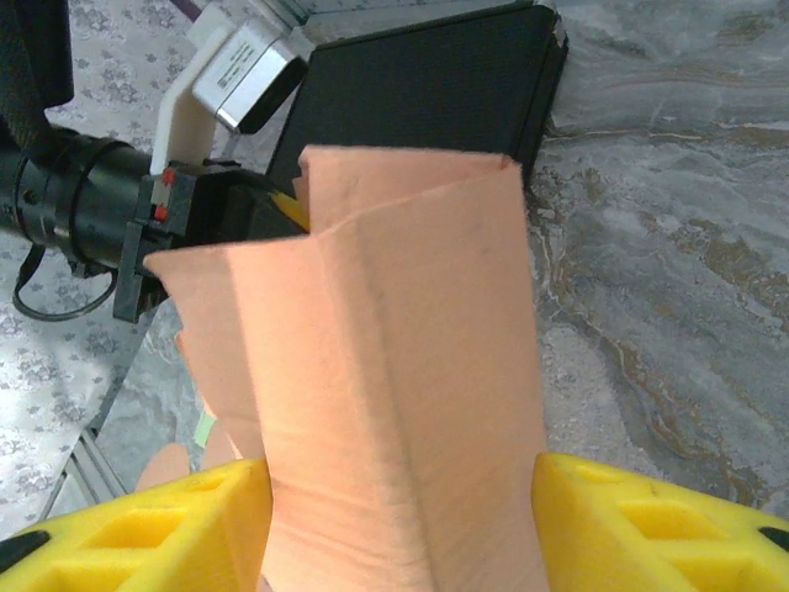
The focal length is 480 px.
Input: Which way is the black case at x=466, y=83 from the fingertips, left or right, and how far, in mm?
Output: right: 61mm
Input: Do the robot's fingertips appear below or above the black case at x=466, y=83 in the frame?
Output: below
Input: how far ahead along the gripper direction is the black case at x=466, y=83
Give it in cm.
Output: 38cm
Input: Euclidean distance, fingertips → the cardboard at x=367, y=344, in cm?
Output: 3cm
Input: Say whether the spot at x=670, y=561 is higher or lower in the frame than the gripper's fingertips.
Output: lower
